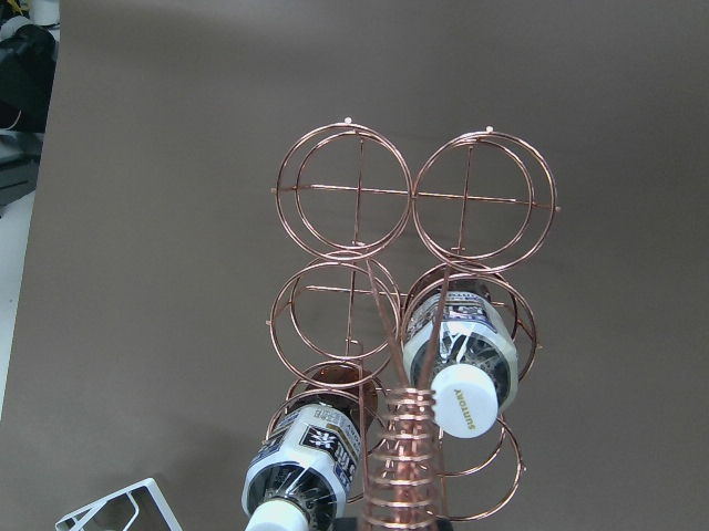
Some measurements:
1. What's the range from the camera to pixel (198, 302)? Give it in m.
0.542 meters
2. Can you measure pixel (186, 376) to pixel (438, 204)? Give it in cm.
32.2 centimeters
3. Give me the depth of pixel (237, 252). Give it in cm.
53.0 centimeters
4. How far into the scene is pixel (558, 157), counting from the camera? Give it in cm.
48.1 centimeters
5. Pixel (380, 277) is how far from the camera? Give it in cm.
51.5 centimeters
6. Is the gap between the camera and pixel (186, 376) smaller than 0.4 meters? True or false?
False
